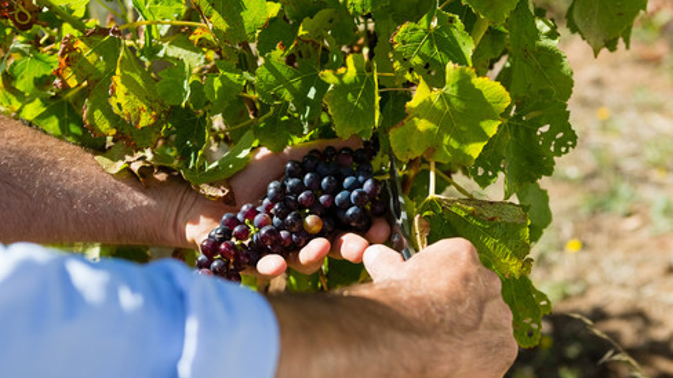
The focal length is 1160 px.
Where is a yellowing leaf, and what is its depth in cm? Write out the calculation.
Pixel: (451, 119)
Edge pixels: (396, 153), (502, 87)
Apparent span = √((502 − 396)² + (153 − 87)²) = 125 px
Real span ≈ 9.2 cm
Depth = focal length × real span ÷ apparent span = 1160 × 9.2 ÷ 125 = 85.4 cm
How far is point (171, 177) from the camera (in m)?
1.023
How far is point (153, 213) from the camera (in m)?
1.033
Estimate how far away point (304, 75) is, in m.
0.899
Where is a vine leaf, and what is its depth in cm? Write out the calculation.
Pixel: (495, 253)
Edge pixels: (458, 199), (539, 337)
Apparent span = √((539 − 458)² + (337 − 199)²) = 160 px
Real span ≈ 12.4 cm
Depth = focal length × real span ÷ apparent span = 1160 × 12.4 ÷ 160 = 89.9 cm
